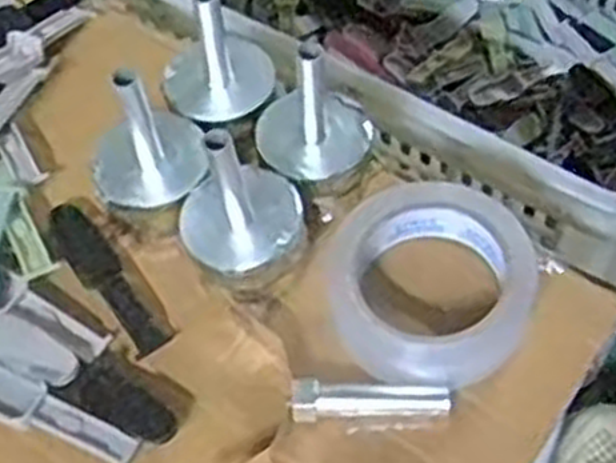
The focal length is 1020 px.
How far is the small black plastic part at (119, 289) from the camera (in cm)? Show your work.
Edges: (54, 208), (164, 345)
Physical size ~ 9.3 cm
Size in pixels = sqrt((164 - 54)**2 + (345 - 208)**2) = 176 px
Depth = focal length * physical size / size in pixels = 1020 * 9.3 / 176 = 53.9 cm
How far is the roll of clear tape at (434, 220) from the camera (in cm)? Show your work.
Edges: (325, 285), (539, 285)
Physical size ~ 10.9 cm
Size in pixels = 539 - 325 = 214 px
Depth = focal length * physical size / size in pixels = 1020 * 10.9 / 214 = 52.0 cm
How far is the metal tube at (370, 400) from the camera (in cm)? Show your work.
Edges: (290, 400), (452, 400)
Physical size ~ 8.0 cm
Size in pixels = 452 - 290 = 162 px
Depth = focal length * physical size / size in pixels = 1020 * 8.0 / 162 = 50.4 cm
